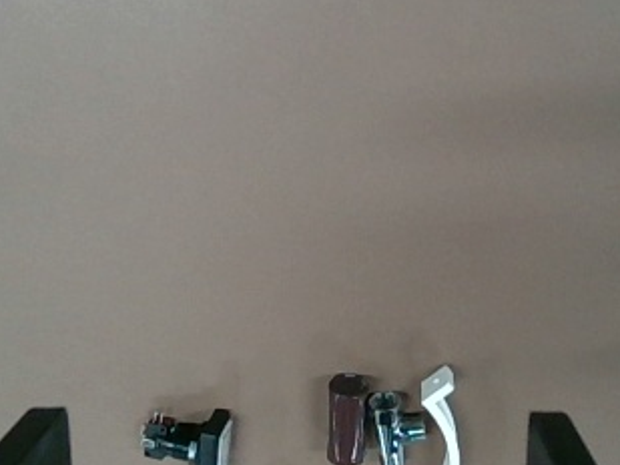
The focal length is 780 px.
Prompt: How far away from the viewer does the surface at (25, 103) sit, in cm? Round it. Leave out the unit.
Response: 52

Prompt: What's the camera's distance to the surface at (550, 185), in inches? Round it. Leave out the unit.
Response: 21

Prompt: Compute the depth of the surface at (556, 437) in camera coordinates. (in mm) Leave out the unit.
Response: 136

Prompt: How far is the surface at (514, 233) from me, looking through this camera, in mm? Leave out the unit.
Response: 539

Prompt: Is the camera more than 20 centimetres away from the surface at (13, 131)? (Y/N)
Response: Y.

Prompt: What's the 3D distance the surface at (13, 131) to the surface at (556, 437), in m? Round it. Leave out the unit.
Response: 0.47

